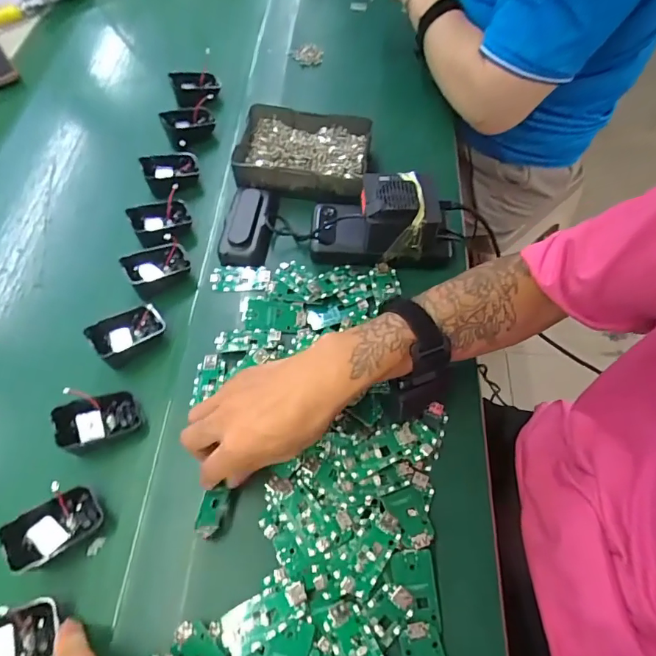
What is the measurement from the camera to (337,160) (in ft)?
1.846

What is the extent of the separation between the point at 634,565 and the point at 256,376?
35.9 centimetres

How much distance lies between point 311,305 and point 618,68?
0.538 m

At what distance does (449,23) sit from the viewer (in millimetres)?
595

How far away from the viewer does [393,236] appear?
483mm

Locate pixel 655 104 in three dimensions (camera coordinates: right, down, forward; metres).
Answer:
(1.116, -0.762, 1.559)

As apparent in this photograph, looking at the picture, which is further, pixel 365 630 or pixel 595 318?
pixel 595 318

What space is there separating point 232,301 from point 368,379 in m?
0.216

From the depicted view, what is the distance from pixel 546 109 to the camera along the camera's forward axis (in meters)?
0.653

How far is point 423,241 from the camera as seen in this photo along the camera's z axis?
18.72 inches

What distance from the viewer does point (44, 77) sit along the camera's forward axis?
76.8 centimetres

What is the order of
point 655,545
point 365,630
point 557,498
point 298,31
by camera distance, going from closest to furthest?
point 365,630 → point 655,545 → point 557,498 → point 298,31

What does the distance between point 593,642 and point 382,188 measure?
1.506ft

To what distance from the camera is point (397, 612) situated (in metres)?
0.346

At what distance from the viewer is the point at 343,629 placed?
33.8cm

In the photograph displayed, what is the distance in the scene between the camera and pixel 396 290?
1.615ft

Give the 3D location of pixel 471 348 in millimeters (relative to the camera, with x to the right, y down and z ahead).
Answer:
(119, 17, 381)

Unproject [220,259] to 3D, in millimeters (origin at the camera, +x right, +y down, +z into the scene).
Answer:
(-120, -77, 510)

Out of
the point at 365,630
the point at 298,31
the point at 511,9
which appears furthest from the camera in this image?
the point at 298,31

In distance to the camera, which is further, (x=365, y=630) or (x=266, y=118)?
(x=266, y=118)

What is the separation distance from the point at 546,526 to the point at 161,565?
361mm

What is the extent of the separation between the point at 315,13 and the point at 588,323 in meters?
0.743
